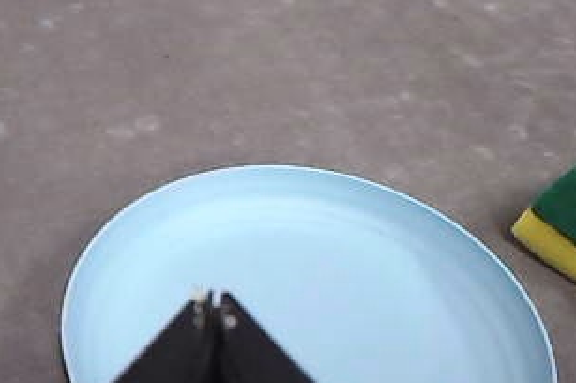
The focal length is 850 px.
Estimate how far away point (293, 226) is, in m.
0.432
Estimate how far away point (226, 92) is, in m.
0.539
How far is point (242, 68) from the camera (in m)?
0.566
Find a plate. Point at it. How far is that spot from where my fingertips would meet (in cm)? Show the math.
Where the fingertips would meet: pixel (212, 321), depth: about 13.3 cm
Plate: pixel (430, 346), depth: about 37.6 cm
Forward = object depth - fingertip depth = 37.6 - 13.3 = 24.3 cm
Right of the fingertips: about 9.6 cm
Down from the fingertips: about 6.0 cm
Distance = sqrt(forward^2 + right^2 + down^2) = sqrt(24.3^2 + 9.6^2 + 6.0^2) = 26.8 cm
